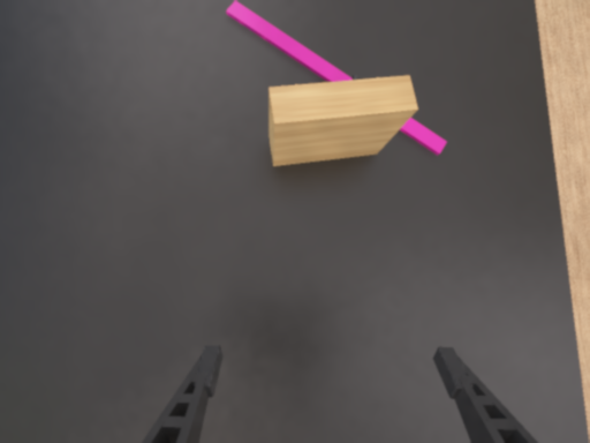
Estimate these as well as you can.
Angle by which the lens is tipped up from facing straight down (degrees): 11
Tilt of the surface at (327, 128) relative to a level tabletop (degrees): 90
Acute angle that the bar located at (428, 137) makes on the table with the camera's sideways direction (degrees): 34
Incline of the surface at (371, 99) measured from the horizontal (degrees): 0
